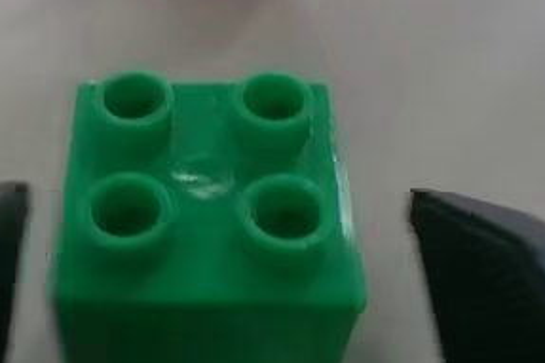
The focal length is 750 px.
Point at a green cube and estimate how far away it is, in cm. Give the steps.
Position in the image: (211, 284)
Opposite edges: (57, 257), (357, 257)
Span in pixels = 357 - 57 = 300 px
Actual span ≈ 3.2 cm
Depth = focal length * actual span / span in pixels = 750 * 3.2 / 300 = 8.0 cm
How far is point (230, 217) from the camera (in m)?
0.084
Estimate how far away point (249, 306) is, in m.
0.078
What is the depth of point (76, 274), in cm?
8.0
